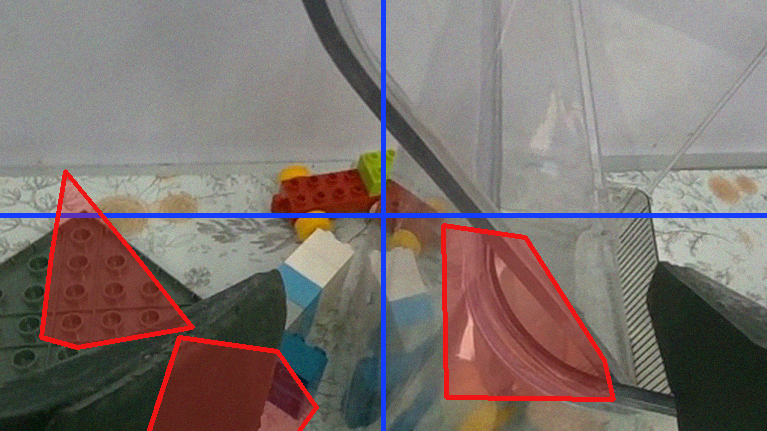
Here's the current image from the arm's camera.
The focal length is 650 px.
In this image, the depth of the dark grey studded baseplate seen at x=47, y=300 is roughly 42 centimetres.
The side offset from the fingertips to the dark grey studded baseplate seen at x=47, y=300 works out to 28 centimetres left.
